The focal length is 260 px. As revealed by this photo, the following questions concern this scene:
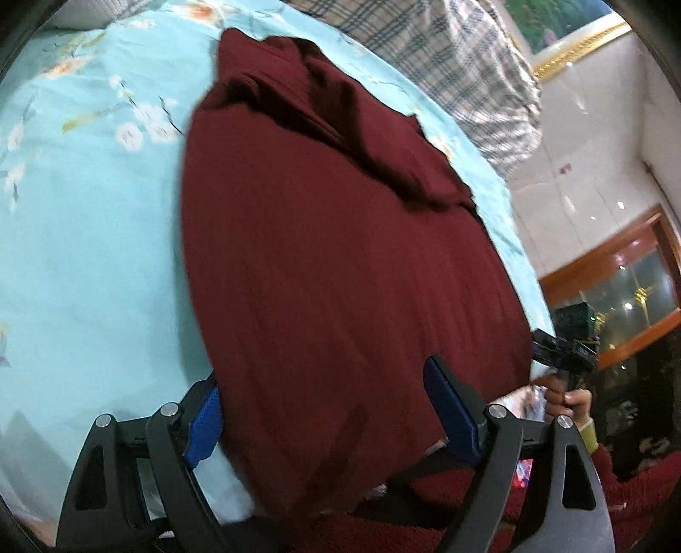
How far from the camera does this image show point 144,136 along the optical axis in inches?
4.10

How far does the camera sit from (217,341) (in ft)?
0.321

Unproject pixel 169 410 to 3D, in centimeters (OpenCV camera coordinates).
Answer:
(-5.3, 4.0, 6.4)

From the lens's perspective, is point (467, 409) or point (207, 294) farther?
point (207, 294)

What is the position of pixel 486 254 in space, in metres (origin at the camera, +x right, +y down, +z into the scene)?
(0.229, -0.047, 0.349)

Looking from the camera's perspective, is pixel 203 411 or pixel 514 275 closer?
pixel 203 411

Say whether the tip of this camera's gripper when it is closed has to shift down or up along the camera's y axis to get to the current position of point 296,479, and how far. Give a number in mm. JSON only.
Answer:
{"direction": "down", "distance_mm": 54}

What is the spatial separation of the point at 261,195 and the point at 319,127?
108mm

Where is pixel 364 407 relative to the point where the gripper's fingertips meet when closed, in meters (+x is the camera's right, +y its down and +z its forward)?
(0.016, 0.032, 0.001)

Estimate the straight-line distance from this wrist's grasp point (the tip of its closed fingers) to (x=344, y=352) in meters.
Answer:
0.009

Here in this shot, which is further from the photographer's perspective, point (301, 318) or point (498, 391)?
point (498, 391)

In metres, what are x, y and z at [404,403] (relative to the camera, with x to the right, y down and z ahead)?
(0.043, 0.073, 0.147)

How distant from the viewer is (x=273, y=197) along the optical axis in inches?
5.89

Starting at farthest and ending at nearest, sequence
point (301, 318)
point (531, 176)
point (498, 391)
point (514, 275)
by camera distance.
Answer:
point (531, 176) → point (514, 275) → point (498, 391) → point (301, 318)

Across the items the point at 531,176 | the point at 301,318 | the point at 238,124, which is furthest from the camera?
the point at 531,176

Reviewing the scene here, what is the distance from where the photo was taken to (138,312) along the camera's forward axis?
0.083 meters

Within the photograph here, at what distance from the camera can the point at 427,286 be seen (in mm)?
222

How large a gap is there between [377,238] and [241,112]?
5.83 inches

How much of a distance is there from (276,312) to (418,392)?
10.8 cm

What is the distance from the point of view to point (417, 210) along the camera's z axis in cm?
27.4

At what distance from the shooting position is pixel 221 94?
14.8cm

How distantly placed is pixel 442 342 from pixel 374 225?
0.112 metres

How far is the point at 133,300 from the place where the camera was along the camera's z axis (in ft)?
0.270

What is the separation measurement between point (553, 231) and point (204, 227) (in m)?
2.257

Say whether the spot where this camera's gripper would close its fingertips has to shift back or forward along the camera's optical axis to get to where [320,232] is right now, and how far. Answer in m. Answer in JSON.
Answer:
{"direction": "forward", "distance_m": 0.031}

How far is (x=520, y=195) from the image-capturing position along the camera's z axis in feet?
4.549

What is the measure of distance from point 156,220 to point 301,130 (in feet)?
0.503
